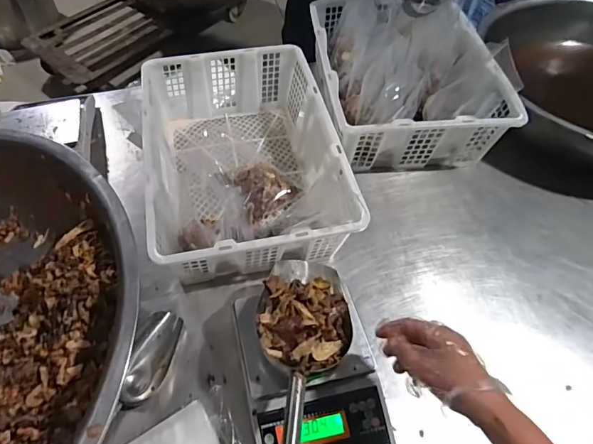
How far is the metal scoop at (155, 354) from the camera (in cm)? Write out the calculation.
Edge pixels: (166, 311), (134, 407)
Actual size ≈ 16.6 cm
Size in pixels = √((166 - 134)² + (407 - 311)²) = 101 px
Focal length ≈ 410 px
Distance = focal length × actual size / size in pixels = 410 × 16.6 / 101 = 67.4 cm
